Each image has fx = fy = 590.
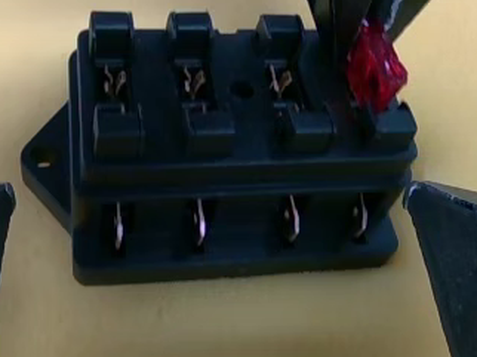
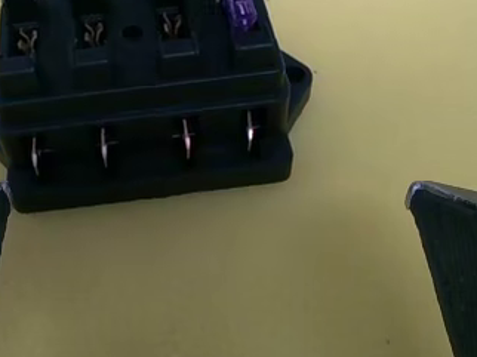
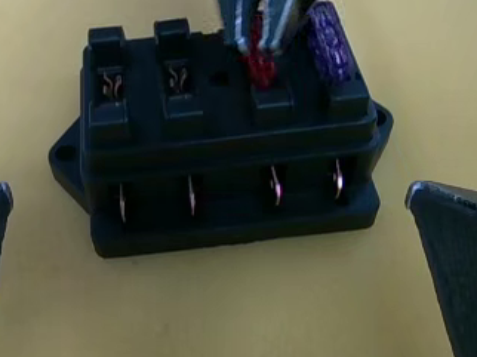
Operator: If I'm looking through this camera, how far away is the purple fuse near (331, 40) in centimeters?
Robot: 11.7 cm
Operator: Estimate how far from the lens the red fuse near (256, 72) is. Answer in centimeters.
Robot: 11.8 cm
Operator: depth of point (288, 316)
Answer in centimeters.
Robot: 12.5 cm
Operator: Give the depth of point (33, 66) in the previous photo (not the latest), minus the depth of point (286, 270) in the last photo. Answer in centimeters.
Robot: -2.1 cm
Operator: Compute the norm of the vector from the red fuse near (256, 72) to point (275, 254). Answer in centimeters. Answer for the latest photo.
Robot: 4.2 cm
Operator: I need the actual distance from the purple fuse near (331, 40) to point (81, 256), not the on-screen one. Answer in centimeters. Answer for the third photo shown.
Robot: 7.1 cm
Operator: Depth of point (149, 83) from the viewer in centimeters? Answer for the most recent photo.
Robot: 12.4 cm
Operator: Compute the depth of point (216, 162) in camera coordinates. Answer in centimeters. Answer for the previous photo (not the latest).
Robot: 12.8 cm
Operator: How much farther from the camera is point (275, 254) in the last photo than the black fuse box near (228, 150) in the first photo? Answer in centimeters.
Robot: 2.5 cm
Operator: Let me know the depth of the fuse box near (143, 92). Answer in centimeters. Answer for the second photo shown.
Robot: 11.5 cm
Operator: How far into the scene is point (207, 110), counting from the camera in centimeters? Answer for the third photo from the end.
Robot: 11.1 cm
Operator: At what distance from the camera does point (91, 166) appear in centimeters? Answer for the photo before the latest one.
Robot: 12.5 cm
